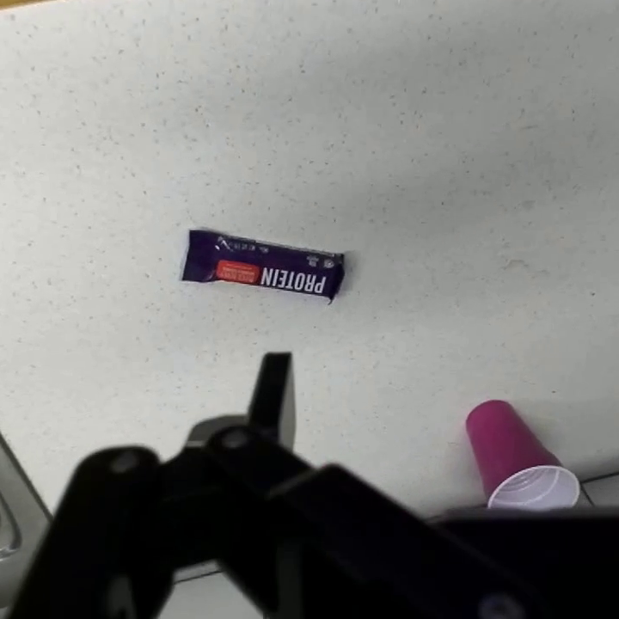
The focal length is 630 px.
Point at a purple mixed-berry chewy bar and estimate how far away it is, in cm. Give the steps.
Pixel: (225, 259)
Endpoints: (188, 254), (344, 274)
Size in pixels = √((344 - 188)² + (274 - 254)²) = 157 px
Physical size ≈ 13.6 cm
Depth = focal length · physical size / size in pixels = 630 · 13.6 / 157 = 54.6 cm
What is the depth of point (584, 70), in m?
0.52
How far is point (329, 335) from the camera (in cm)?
61.1
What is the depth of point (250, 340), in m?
0.60
